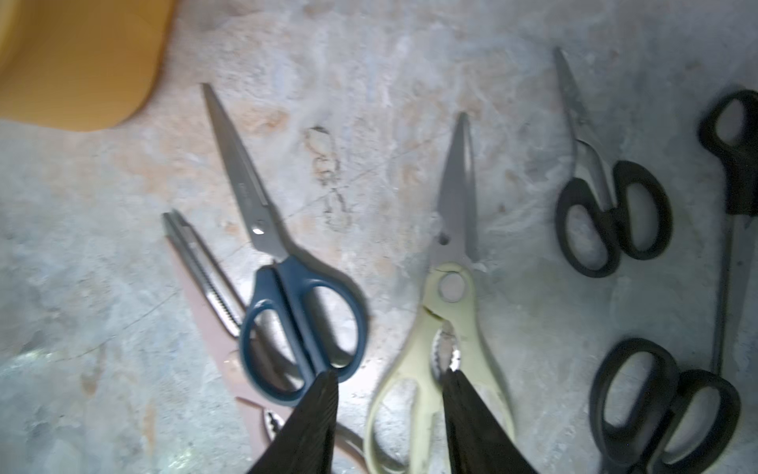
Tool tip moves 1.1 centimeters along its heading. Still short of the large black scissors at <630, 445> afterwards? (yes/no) Yes
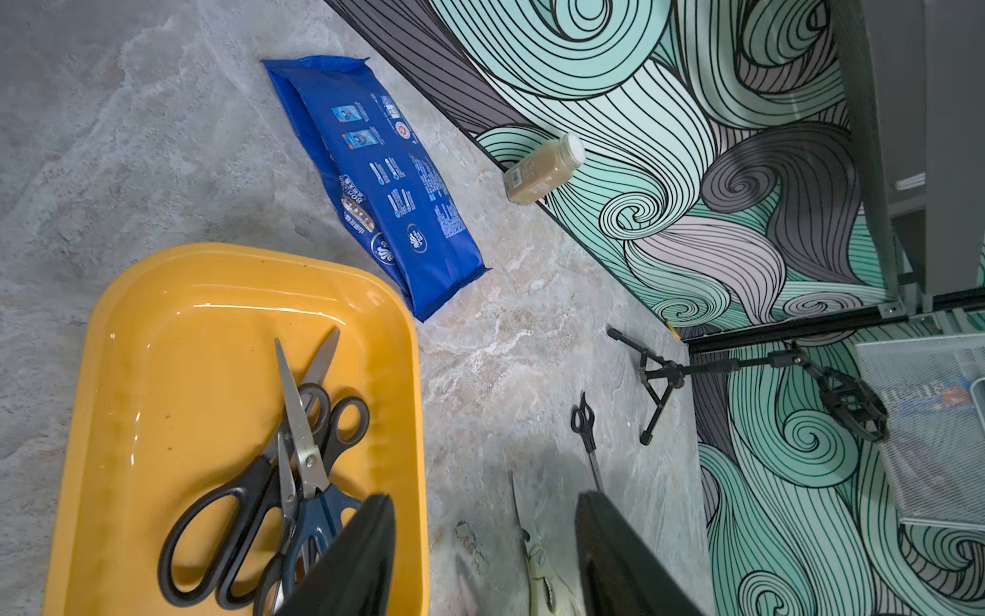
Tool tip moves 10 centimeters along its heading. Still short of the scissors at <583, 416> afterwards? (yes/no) Yes
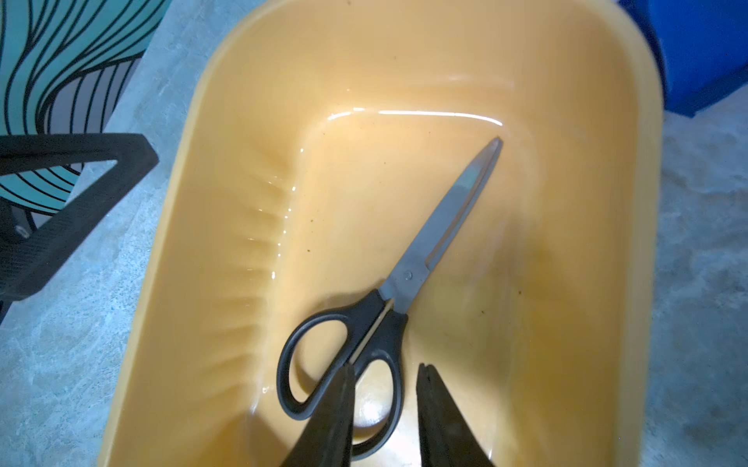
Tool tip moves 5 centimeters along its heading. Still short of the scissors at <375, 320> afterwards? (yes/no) No
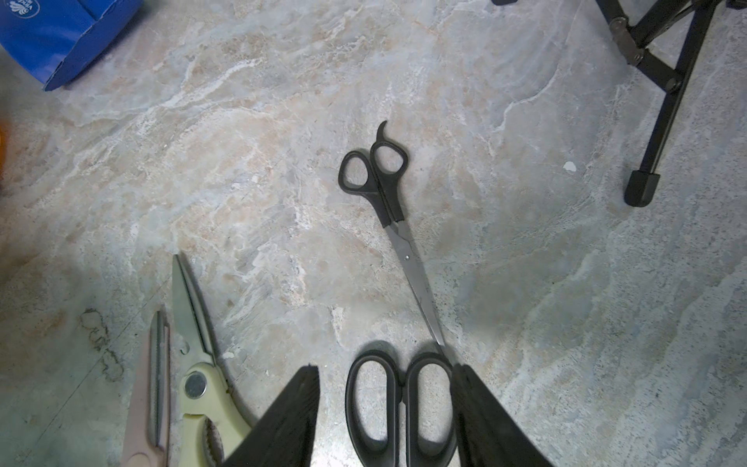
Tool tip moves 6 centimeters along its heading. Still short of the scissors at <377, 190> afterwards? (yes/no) Yes
